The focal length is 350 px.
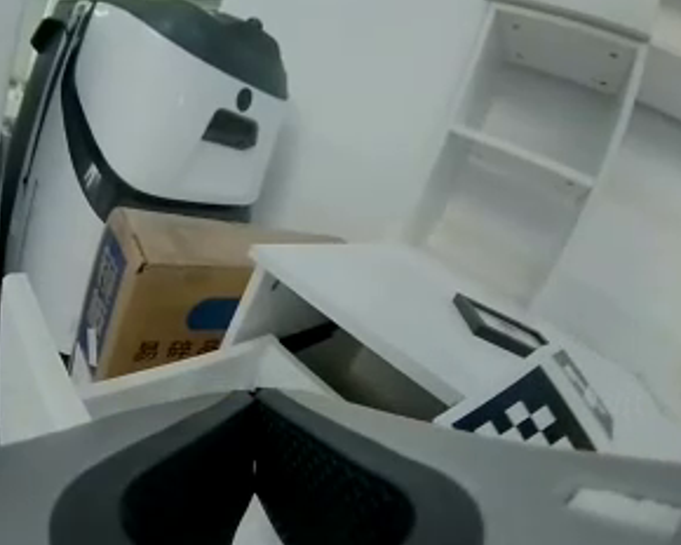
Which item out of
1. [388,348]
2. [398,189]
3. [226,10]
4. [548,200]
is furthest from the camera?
[226,10]

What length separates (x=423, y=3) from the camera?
2.678 ft

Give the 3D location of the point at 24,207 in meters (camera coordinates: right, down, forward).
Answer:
(-0.716, -0.124, 0.599)

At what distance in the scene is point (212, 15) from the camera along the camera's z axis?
22.07 inches

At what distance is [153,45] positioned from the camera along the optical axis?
0.499 m

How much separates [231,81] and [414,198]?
1.440 ft

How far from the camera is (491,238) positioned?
2.669 ft

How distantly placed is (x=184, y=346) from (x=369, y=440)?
51.2 cm

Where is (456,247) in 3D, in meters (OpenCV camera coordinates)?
(0.276, -0.054, 0.852)

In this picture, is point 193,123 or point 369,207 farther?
point 369,207

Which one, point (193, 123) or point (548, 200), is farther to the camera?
point (548, 200)

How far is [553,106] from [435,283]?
0.525m

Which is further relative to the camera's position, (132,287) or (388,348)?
(132,287)

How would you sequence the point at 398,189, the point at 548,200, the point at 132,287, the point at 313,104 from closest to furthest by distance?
the point at 132,287, the point at 548,200, the point at 398,189, the point at 313,104

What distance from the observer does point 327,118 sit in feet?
3.270

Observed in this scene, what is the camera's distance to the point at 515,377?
6.69 inches

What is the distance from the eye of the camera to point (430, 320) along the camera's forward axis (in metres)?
0.417

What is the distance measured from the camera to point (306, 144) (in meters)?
1.040

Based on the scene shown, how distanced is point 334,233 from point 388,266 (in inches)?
19.37

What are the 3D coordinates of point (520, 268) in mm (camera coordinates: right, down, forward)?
(402, 1, 792)

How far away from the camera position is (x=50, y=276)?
1.992 ft

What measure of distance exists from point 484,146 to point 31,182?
946mm

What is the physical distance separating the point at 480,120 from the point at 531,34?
0.230 meters
